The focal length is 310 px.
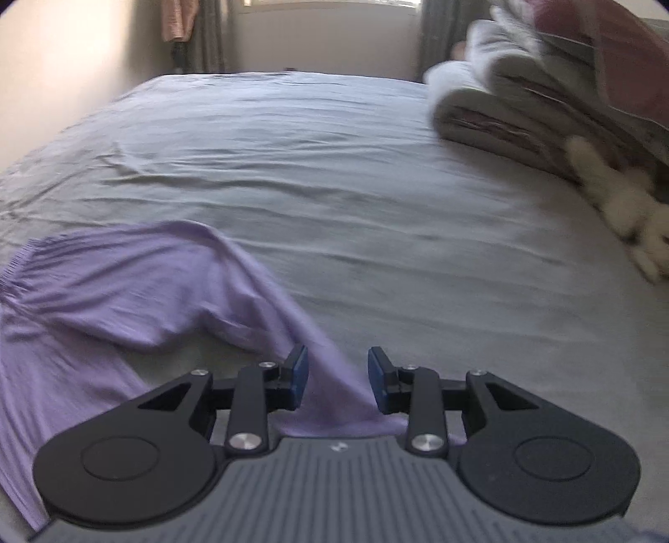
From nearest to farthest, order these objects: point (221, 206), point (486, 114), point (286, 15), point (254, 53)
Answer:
1. point (221, 206)
2. point (486, 114)
3. point (286, 15)
4. point (254, 53)

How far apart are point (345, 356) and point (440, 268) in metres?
0.13

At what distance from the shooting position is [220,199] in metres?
0.35

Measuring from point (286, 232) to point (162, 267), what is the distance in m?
0.13

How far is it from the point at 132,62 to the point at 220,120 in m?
1.83

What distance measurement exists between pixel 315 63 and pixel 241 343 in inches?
89.48

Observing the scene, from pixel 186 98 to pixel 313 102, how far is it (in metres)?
0.46

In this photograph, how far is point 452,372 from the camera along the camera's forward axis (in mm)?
202

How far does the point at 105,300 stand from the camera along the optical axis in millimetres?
225

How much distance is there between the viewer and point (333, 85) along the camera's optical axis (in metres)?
0.90

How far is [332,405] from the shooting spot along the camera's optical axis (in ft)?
0.53

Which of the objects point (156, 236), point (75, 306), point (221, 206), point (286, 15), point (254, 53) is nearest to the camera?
point (75, 306)

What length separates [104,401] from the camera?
161 mm

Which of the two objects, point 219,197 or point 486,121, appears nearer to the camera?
point 219,197

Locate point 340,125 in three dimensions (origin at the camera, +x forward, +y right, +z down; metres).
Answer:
(0.563, 0.006, -0.300)

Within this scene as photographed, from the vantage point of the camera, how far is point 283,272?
0.873ft

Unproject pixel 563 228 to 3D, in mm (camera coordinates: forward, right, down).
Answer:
(344, 313, -68)

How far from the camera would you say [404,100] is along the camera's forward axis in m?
0.78

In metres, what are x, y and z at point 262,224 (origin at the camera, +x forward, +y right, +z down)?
(0.316, -0.077, -0.055)

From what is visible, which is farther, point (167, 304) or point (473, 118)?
point (473, 118)

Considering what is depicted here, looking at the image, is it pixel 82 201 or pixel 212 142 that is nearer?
pixel 82 201

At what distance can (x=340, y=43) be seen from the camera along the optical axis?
172.3 cm

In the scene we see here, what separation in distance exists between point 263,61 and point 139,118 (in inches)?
64.82
